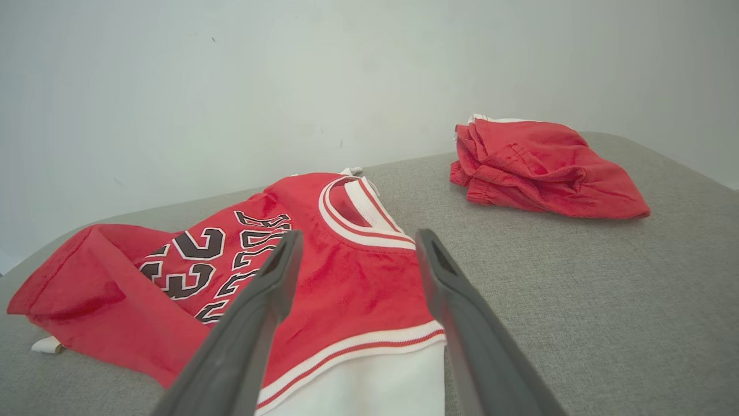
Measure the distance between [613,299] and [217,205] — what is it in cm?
46.9

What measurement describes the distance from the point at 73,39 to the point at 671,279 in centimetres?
91.3

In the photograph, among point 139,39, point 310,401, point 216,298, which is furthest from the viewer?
point 139,39

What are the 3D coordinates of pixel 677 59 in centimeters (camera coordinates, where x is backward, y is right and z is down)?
(-46.2, 54.1, -26.0)

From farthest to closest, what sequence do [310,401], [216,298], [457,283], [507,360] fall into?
[216,298], [310,401], [457,283], [507,360]

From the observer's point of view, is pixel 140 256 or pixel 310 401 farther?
pixel 140 256

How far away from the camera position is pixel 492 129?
12.51 inches

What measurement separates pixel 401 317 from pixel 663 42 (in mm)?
653

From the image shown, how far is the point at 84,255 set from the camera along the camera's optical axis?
10.96 inches

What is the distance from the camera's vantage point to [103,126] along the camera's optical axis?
58.6cm

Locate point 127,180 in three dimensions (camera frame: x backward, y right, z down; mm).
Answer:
(-649, -572, -64)

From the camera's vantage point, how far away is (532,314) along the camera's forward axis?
0.185 m

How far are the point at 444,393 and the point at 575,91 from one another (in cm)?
57.8

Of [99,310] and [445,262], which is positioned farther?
[99,310]

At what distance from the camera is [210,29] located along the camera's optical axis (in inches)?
19.13

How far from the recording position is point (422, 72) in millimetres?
506

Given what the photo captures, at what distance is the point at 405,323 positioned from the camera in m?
0.190

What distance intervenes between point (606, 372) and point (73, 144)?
3.139ft

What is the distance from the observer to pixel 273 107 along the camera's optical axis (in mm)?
550

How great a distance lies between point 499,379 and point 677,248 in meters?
0.246

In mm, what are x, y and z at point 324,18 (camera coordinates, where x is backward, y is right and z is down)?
(-471, -76, -322)

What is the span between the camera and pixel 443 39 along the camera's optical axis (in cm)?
47.8

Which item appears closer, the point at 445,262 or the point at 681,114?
the point at 445,262
